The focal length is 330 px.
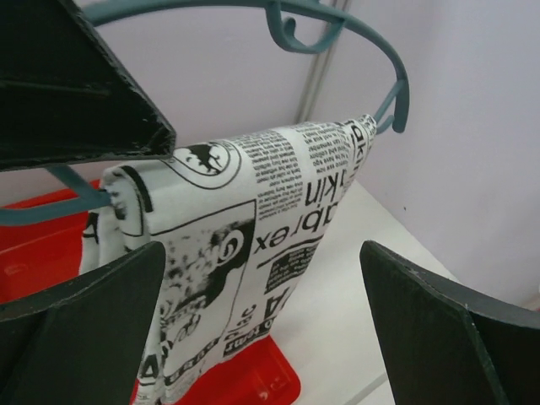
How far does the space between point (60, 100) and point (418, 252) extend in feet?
2.345

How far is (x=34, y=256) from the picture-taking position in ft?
1.696

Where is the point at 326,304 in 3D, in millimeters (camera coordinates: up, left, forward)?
(-172, -98, 576)

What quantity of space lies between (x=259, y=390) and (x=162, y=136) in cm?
41.4

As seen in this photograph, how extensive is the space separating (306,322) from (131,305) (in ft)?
1.550

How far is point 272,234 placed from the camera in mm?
232

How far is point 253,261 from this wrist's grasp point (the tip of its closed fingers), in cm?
9.0

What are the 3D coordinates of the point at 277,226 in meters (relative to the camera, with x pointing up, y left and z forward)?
(-0.015, -0.005, 0.231)

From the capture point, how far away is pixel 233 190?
0.190 m

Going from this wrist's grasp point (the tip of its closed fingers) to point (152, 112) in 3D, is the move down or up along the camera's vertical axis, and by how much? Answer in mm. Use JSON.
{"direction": "up", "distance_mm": 58}

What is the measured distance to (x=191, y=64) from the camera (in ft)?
1.884

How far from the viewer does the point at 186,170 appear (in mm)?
172

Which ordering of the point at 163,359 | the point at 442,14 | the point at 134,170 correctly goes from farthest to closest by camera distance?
the point at 442,14, the point at 163,359, the point at 134,170

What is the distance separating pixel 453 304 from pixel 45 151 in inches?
5.19

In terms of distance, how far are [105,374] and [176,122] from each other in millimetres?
603

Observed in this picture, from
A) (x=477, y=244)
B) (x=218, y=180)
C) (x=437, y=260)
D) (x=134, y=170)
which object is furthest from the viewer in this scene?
(x=437, y=260)

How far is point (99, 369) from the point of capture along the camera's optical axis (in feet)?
0.304

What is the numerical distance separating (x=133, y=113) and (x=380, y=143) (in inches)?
25.33

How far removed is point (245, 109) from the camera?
2.350ft

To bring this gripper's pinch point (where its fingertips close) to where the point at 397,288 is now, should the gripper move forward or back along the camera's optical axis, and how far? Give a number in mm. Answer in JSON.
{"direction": "back", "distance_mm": 39}

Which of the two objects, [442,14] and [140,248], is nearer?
[140,248]

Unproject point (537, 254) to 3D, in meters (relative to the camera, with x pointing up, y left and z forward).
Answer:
(-0.078, -0.423, 0.518)

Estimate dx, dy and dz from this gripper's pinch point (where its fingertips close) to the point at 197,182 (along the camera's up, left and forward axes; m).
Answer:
(0.032, 0.035, 0.025)

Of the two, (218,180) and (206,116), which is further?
(206,116)

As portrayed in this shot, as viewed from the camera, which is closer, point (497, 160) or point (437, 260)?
point (497, 160)

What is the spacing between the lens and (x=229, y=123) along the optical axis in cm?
72.3

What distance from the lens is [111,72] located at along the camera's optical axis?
115 millimetres
